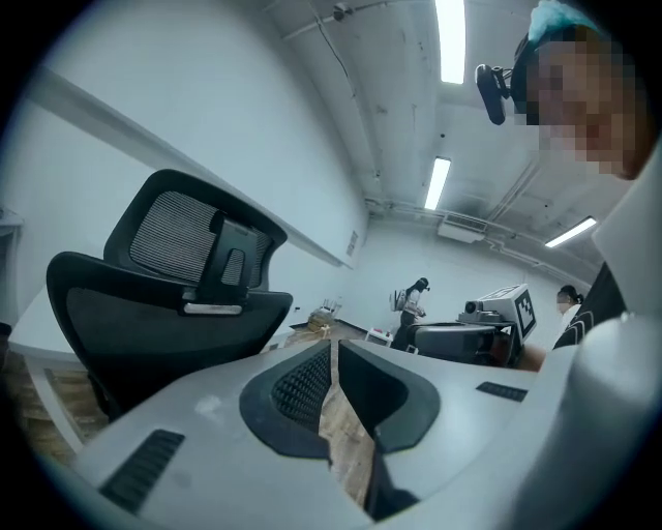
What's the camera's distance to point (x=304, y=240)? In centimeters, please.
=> 207 centimeters
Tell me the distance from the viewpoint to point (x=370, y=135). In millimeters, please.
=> 1820 millimeters
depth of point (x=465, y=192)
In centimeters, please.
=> 223 centimeters
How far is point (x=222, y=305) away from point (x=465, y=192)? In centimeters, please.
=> 360 centimeters
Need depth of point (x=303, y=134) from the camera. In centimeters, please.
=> 138 centimeters
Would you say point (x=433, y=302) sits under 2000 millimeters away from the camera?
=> no
